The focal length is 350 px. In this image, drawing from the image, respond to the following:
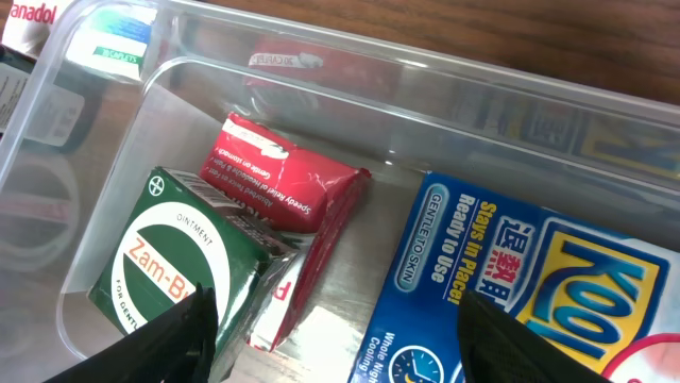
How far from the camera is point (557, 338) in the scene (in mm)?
120

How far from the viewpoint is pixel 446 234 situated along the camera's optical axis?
5.29 inches

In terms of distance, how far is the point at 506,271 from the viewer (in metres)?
0.13

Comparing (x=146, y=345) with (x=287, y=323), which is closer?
(x=146, y=345)

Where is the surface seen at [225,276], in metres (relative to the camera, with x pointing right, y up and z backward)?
(-0.037, -0.029, -0.115)

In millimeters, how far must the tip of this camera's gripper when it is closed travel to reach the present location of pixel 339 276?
80

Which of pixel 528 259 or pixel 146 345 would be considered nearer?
pixel 146 345

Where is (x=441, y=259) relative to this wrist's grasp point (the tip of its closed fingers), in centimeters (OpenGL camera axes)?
(4.1, 0.8, -3.8)

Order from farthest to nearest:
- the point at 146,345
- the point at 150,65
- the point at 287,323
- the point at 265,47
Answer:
the point at 150,65 > the point at 287,323 > the point at 265,47 > the point at 146,345

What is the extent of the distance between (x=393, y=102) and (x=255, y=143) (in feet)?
0.23

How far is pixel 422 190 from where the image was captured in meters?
0.14

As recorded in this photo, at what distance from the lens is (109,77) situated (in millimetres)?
203

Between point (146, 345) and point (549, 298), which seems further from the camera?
point (549, 298)

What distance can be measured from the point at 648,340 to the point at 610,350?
0.01 m

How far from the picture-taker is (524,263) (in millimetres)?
126

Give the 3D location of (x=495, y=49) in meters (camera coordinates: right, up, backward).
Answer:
(0.081, 0.072, -0.175)

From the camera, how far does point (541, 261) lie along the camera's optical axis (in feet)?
0.41

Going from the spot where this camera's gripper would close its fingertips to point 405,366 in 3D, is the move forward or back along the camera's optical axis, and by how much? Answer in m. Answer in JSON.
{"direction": "forward", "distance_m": 0.036}

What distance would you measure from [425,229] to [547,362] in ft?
0.25

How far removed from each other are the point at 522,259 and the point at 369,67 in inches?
3.58

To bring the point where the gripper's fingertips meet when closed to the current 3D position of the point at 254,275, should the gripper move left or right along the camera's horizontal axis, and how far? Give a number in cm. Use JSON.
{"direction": "left", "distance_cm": 2.6}

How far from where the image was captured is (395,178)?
17.4 centimetres

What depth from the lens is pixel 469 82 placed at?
0.266 ft

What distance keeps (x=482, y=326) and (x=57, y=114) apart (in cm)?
24.6

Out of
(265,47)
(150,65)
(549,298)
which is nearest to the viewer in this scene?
(265,47)

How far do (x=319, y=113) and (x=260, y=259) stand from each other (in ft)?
0.21

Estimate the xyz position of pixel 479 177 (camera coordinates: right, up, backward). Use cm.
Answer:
(5.7, 0.5, -13.7)
